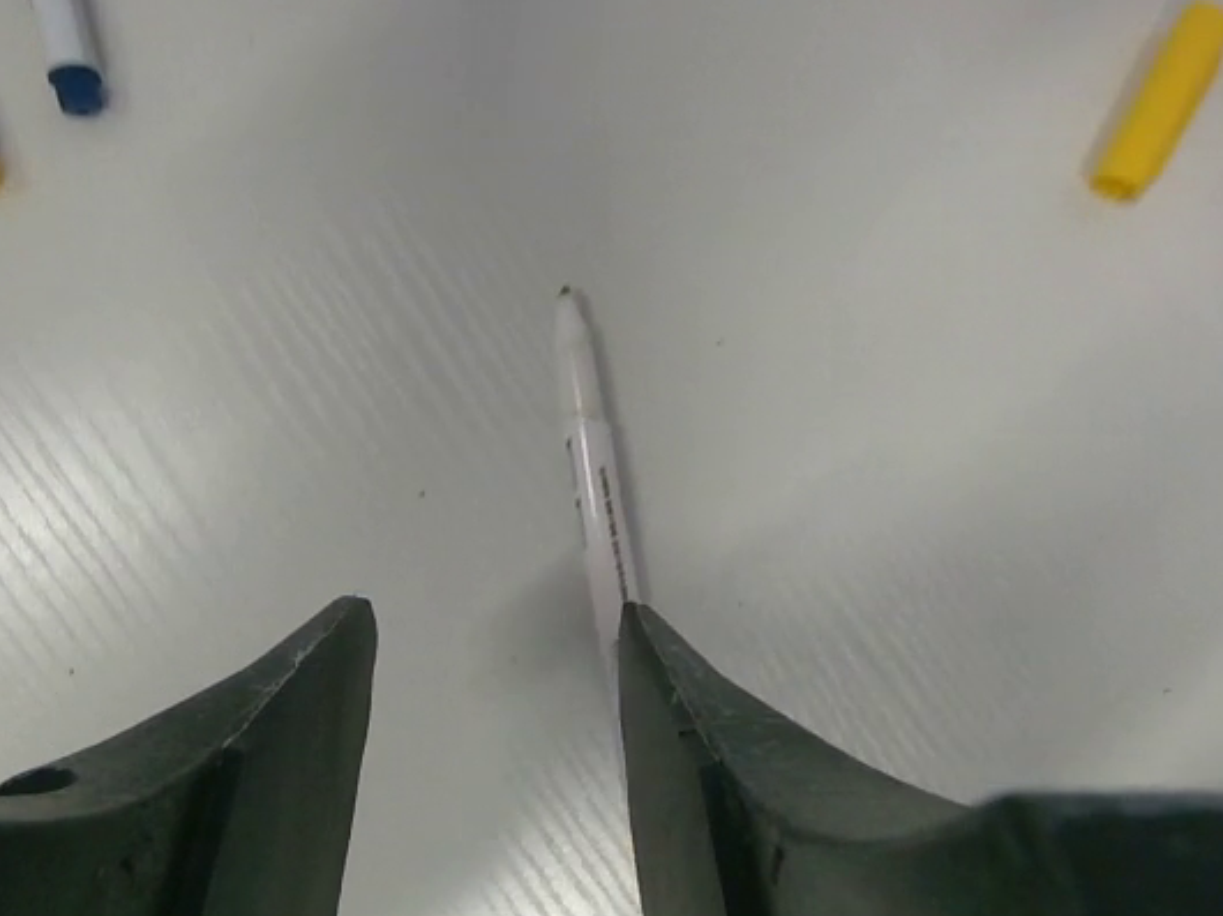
Operator: Could the gripper sweep through the whole right half of the photo and hit the yellow cap located at (1178, 79)?
Robot: Yes.
Operator: If I exchange the positions of the yellow cap located at (1178, 79) and the blue cap located at (77, 81), which way does the blue cap located at (77, 81) travel in this photo, left or right?
Robot: Right.
